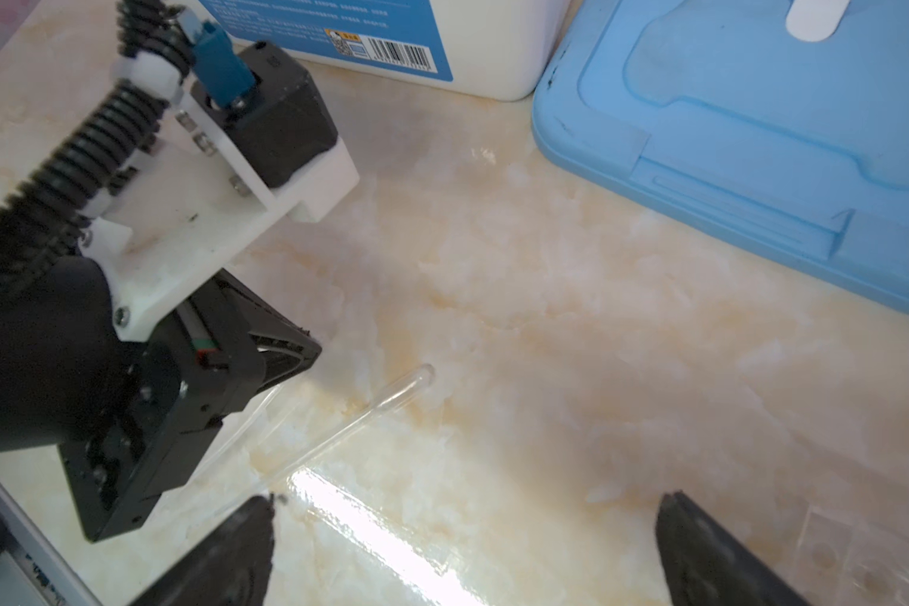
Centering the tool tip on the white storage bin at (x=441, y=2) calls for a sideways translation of 0.008m left.
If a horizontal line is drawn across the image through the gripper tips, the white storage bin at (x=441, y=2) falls above it.
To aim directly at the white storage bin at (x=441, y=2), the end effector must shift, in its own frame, up.
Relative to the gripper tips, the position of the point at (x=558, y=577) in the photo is lower.
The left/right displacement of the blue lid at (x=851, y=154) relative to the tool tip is 0.192m right.
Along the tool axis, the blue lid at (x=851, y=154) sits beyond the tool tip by 0.139m.
